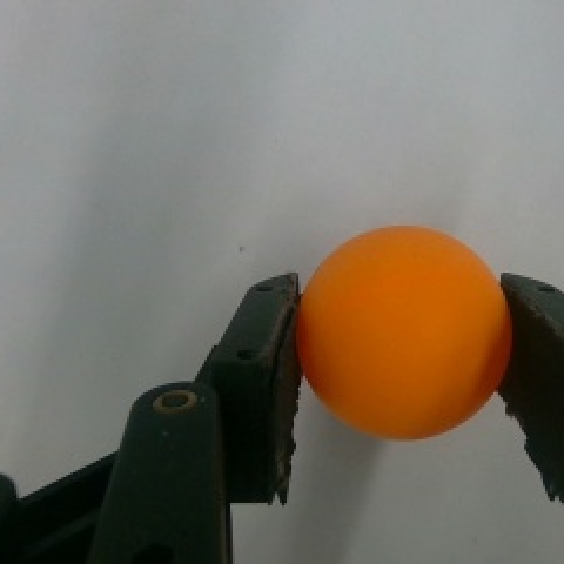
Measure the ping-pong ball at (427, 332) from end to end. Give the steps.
Physical size ≈ 3.5 cm
Endpoints: (297, 332), (511, 332)
Apparent size = 511 − 297 = 214 px
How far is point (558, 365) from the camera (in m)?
0.07
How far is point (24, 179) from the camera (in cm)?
14.8
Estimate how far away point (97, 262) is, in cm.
14.8
